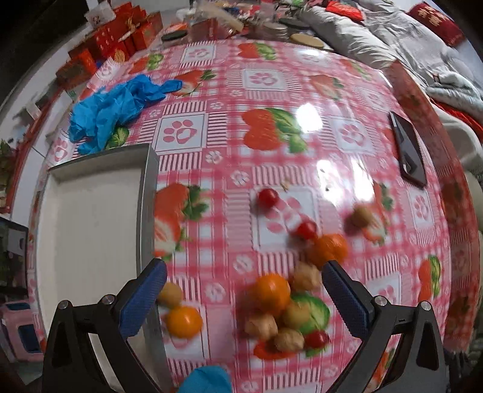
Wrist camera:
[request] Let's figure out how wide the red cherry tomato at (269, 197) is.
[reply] 2.3 cm.
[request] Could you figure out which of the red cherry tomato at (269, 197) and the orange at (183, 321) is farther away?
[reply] The red cherry tomato.
